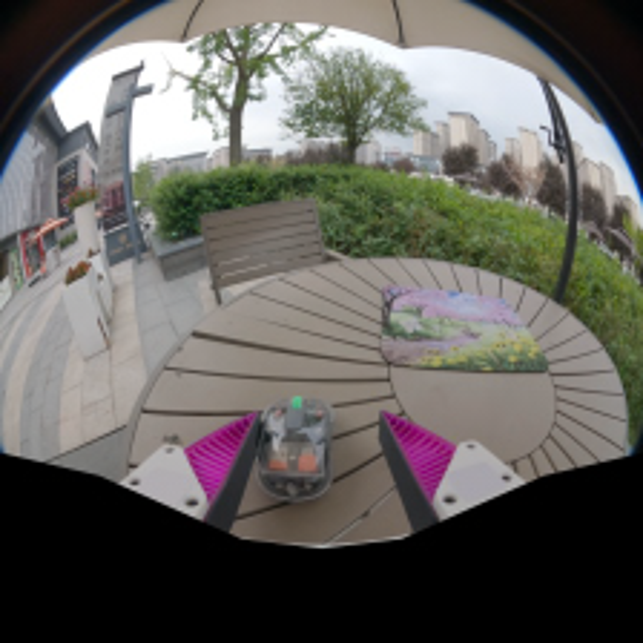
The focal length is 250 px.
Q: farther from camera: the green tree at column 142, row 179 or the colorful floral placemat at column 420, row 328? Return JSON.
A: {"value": "green tree"}
